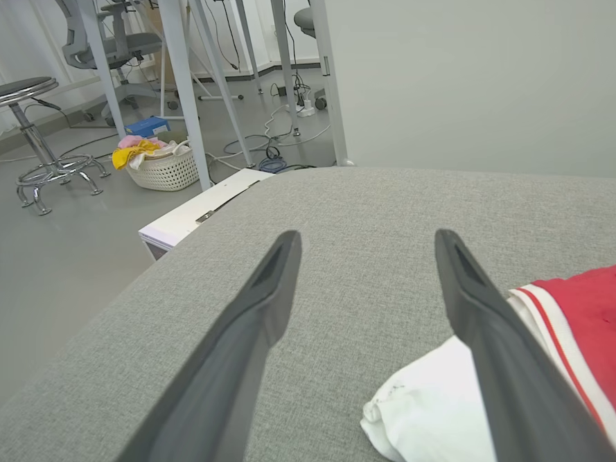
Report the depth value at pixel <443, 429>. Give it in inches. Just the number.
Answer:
6.3
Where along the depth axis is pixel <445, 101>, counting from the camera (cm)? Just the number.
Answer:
55.9
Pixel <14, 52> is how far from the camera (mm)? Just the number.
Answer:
2334
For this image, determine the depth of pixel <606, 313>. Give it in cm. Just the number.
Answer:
17.1
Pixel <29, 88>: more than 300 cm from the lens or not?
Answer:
nope
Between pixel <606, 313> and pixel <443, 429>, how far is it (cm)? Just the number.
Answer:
11.6
